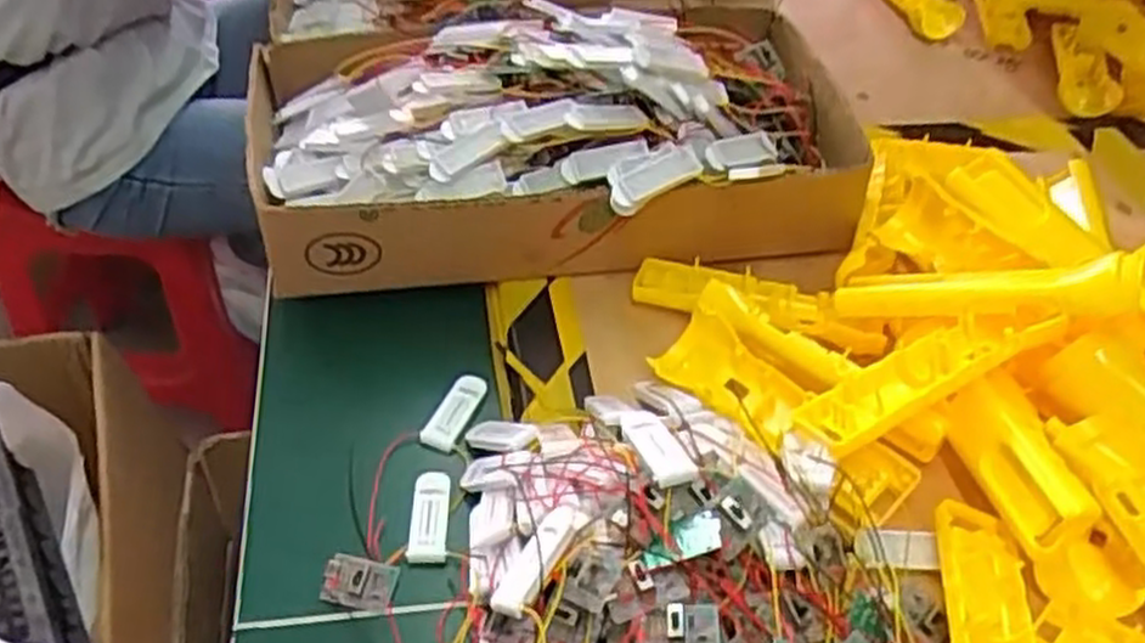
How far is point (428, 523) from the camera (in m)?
0.523
